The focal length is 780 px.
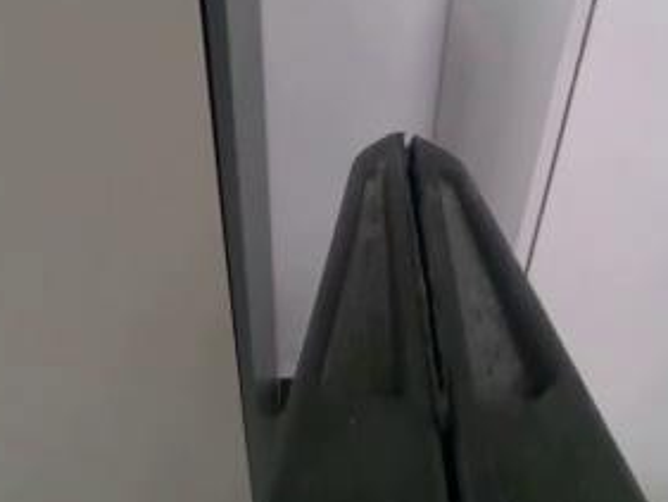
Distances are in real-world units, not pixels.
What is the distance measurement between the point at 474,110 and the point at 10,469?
1.365 ft

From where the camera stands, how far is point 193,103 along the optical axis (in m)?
0.361

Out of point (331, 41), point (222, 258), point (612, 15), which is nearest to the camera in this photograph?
point (612, 15)

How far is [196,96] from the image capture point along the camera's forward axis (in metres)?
0.359

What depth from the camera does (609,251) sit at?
17.10 inches

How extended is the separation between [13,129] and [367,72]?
331mm

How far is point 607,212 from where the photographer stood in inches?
16.27

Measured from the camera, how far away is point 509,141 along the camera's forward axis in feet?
1.414

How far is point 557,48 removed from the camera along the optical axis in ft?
1.143

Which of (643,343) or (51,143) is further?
(643,343)

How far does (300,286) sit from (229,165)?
1.378ft

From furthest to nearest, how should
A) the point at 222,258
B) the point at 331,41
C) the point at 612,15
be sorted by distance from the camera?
the point at 331,41 → the point at 222,258 → the point at 612,15

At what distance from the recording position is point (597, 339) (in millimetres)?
490

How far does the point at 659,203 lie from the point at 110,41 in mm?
290

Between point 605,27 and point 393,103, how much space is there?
326 millimetres

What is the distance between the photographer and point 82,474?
58.2 cm

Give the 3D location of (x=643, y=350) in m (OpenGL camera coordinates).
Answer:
(0.199, -0.063, -0.500)

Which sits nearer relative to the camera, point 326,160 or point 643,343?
point 643,343

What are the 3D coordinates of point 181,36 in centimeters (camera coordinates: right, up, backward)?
(-6.7, 9.4, -33.6)

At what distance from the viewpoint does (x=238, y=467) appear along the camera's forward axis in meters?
0.585

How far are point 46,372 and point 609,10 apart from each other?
389 millimetres

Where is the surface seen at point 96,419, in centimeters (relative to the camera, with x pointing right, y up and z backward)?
(-16.0, -11.3, -53.6)

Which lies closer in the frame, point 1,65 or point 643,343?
point 1,65
